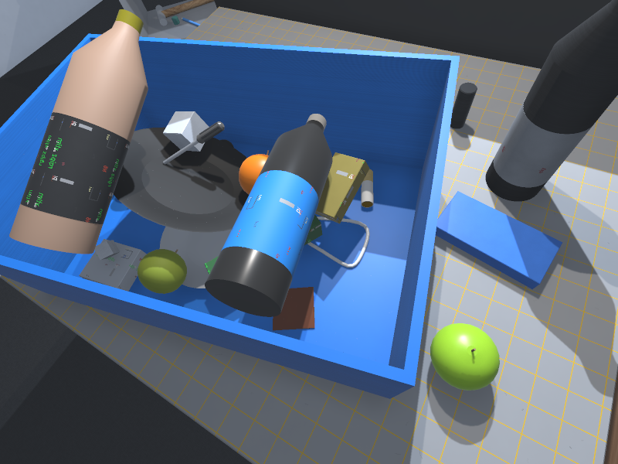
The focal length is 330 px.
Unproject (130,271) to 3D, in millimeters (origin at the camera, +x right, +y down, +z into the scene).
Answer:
(-301, 66, 563)

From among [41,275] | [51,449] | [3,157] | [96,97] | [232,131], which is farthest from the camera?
[51,449]

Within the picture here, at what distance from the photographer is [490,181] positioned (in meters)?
0.574

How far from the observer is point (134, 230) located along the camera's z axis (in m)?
0.631

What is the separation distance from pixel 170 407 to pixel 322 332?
1.012 m

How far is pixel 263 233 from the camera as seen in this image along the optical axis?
362 millimetres

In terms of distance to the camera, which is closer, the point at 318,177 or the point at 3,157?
the point at 318,177

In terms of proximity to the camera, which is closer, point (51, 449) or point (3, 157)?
point (3, 157)

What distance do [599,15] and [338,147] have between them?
0.379 meters

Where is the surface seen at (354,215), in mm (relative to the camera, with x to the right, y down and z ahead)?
(79, -29, 587)

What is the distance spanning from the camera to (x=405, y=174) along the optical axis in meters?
0.615

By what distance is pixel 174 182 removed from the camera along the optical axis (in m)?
0.555

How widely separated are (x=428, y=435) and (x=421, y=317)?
241 millimetres

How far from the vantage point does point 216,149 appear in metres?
0.646

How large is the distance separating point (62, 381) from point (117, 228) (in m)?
1.074

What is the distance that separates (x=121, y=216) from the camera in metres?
0.651

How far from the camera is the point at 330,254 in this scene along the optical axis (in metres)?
0.557
